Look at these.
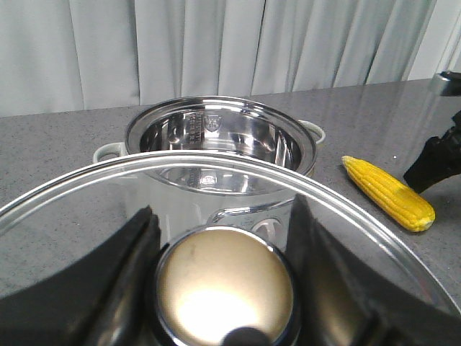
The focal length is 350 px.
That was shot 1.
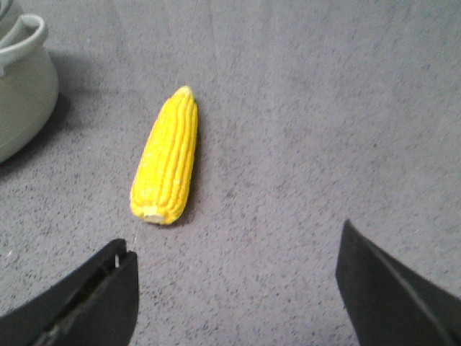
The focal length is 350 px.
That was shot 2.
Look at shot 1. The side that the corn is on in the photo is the right.
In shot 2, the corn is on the left.
